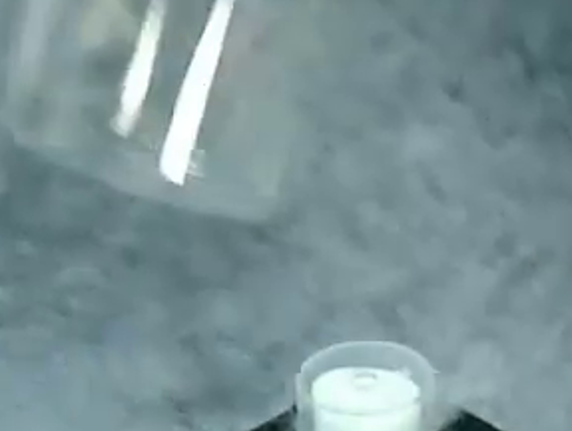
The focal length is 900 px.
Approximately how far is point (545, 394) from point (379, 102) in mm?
62

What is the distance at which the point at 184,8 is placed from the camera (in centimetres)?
16.5

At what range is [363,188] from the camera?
16.4cm

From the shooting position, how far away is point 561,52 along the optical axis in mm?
157

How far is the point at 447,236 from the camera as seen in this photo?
0.536 ft

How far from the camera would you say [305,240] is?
0.548 ft

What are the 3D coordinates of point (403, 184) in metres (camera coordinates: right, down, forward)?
(0.021, -0.006, 0.163)

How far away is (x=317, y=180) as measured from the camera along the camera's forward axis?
0.165 metres

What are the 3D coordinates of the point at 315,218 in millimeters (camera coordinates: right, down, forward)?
(5, 1, 166)

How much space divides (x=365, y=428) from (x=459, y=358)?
4.9 centimetres

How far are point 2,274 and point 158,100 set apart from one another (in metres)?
0.044

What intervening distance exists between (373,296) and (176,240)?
3.8 centimetres

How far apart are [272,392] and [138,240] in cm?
3.8

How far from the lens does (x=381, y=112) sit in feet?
0.533

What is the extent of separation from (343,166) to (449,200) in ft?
0.066

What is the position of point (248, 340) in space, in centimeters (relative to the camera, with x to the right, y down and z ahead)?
(-0.7, 2.4, 17.0)

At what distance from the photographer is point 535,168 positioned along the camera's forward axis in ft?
0.524

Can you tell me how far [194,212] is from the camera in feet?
0.554
